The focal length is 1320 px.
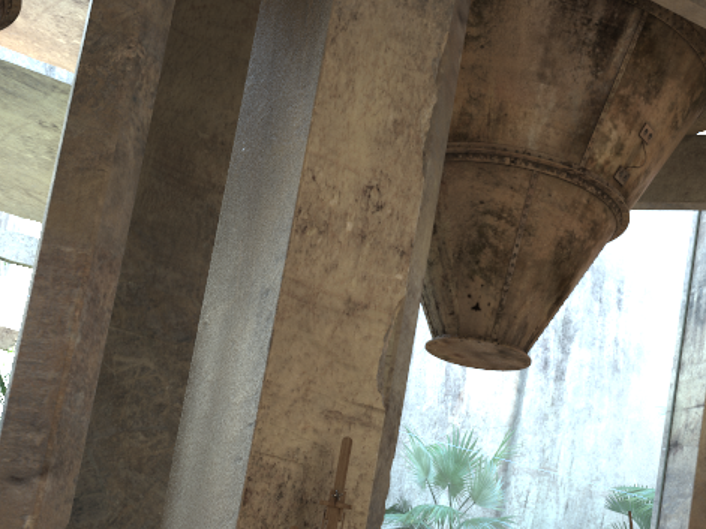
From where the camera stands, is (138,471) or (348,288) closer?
(348,288)

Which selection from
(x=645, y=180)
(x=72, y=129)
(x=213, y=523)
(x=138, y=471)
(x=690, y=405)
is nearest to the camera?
(x=213, y=523)

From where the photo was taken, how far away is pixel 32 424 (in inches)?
275

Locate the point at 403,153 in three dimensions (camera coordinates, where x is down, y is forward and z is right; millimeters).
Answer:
(-523, 6540, 250)

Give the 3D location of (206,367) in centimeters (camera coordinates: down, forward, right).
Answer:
(52, 675, -74)

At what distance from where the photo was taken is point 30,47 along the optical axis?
164 feet

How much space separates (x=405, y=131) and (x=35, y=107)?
4234 cm

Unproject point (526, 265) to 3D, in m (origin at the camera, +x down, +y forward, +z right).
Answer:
(0.01, 9.71, 1.27)

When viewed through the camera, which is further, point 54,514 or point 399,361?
point 399,361

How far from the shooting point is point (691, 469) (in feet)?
44.7

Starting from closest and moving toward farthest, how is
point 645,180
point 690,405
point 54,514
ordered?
point 54,514 < point 645,180 < point 690,405

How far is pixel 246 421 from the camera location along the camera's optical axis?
6.01m

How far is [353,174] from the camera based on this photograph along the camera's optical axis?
639cm

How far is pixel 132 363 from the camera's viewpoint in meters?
9.38

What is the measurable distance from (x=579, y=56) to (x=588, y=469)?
153 ft

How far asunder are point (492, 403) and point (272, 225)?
49.5 m

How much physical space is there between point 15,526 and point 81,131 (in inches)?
85.4

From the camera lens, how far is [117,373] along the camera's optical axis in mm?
9328

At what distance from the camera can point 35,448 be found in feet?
22.7

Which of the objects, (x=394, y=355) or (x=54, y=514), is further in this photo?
(x=394, y=355)

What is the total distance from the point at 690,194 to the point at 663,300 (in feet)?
159

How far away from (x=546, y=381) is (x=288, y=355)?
51.2m

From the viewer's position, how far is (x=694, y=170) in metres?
11.9
